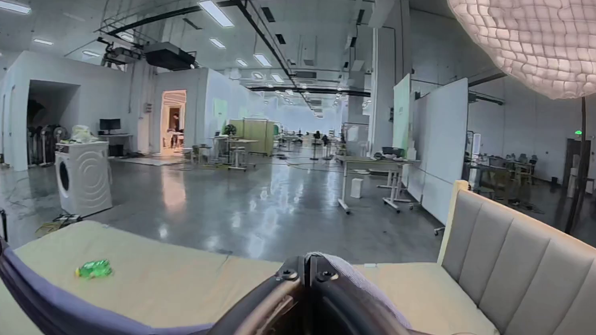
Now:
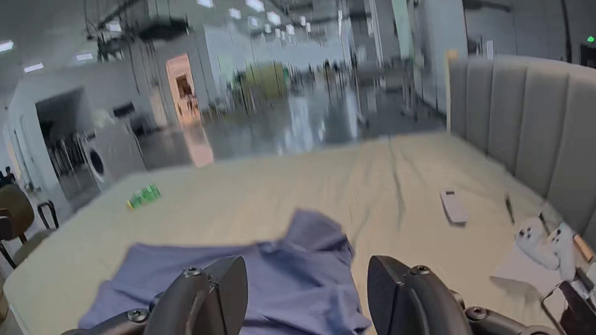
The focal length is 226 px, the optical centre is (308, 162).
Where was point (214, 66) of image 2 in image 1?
[209, 109]
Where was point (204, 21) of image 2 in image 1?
[210, 63]
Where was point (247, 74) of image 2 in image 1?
[238, 126]
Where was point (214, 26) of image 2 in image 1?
[218, 70]
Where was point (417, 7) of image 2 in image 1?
[418, 99]
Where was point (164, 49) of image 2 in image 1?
[165, 76]
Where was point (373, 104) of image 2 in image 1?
[357, 191]
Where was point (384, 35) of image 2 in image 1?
[380, 119]
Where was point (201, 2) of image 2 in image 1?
[213, 42]
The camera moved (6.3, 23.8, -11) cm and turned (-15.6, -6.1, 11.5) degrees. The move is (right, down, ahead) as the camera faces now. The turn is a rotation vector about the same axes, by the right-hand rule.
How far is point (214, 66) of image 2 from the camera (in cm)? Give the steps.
In image 1: (209, 109)
Lens distortion: too large to triangulate
Depth by eye ≈ 641.4 cm
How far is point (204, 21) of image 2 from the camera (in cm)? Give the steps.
In image 1: (210, 63)
Lens distortion: too large to triangulate
Depth by eye ≈ 582.4 cm
